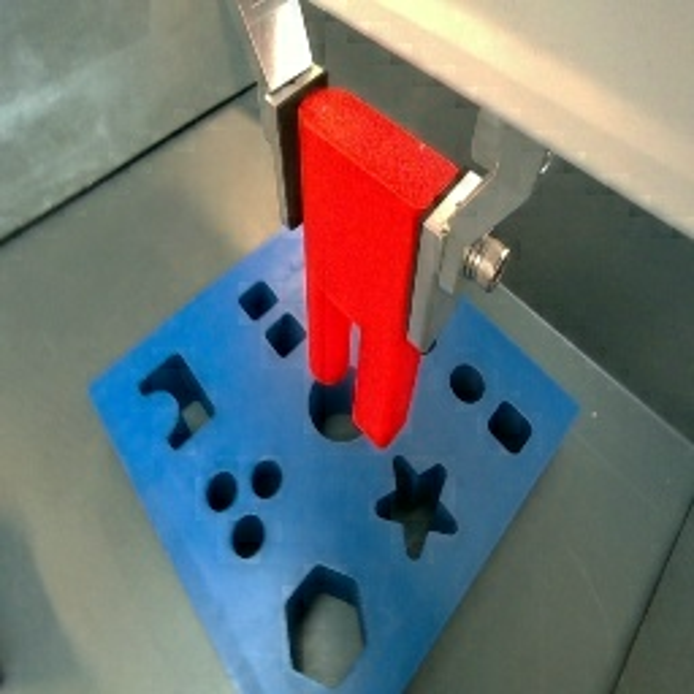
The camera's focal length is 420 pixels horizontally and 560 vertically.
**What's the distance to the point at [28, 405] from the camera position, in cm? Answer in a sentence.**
In camera coordinates, the point at [28, 405] has a depth of 32.5 centimeters.

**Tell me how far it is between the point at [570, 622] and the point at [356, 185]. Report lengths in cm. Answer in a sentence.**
In the real scene, the point at [570, 622] and the point at [356, 185] are separated by 25.3 centimeters, point to point.

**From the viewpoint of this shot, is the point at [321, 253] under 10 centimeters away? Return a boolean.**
false

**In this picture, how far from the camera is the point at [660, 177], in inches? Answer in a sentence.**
The point at [660, 177] has a depth from the camera of 2.5 inches.

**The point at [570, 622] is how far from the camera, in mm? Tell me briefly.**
The depth of the point at [570, 622] is 257 millimeters.

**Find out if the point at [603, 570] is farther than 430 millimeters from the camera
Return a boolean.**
false

